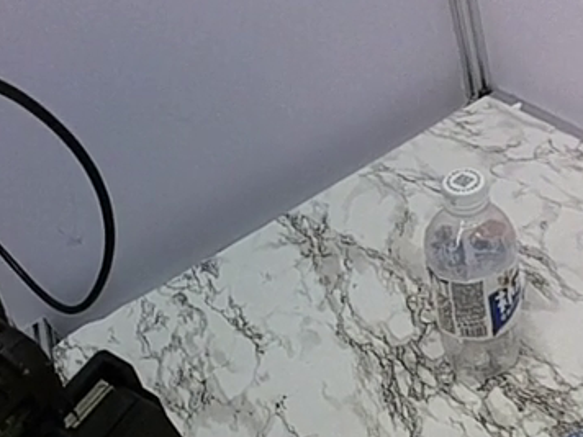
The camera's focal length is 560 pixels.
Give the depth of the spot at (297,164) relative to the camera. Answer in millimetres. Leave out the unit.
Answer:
774
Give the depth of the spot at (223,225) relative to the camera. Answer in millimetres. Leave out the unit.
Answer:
762
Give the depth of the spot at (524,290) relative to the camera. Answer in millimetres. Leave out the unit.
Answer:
520
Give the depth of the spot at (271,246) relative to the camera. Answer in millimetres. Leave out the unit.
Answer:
685
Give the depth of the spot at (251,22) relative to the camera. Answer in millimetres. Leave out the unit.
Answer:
654
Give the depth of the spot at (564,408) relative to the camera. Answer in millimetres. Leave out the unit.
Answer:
415
